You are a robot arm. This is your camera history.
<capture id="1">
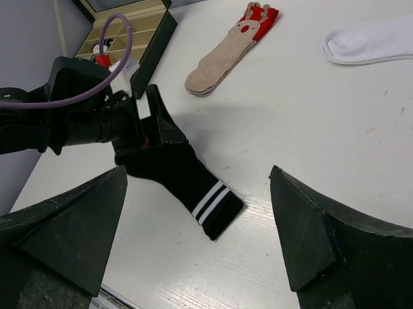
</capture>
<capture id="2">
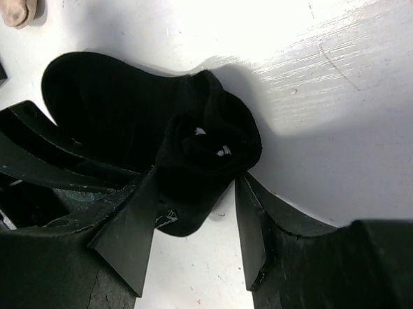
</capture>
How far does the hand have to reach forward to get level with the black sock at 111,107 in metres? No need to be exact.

0.06 m.

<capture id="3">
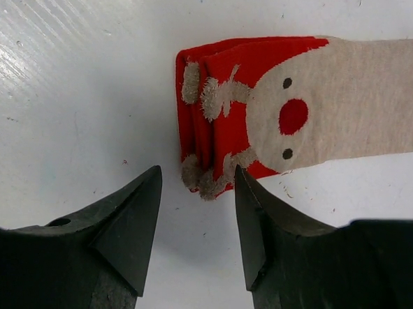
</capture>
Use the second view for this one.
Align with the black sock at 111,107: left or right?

Left.

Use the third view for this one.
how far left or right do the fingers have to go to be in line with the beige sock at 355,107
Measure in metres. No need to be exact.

Right 0.10 m.

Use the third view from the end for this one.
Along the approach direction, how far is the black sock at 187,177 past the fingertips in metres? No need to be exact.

0.18 m.

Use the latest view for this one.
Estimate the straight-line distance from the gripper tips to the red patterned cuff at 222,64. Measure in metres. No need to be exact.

0.06 m.

